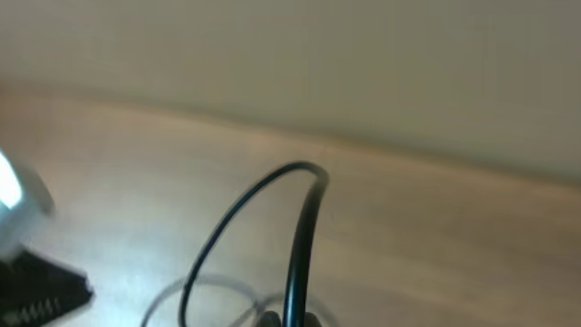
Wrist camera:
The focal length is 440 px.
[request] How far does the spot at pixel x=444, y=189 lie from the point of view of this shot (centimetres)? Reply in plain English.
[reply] About 52.7 centimetres from the camera.
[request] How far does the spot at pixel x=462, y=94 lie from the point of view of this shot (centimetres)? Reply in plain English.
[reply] About 46.7 centimetres from the camera.
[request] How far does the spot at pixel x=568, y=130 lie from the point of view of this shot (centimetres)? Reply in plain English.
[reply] About 45.9 centimetres from the camera.
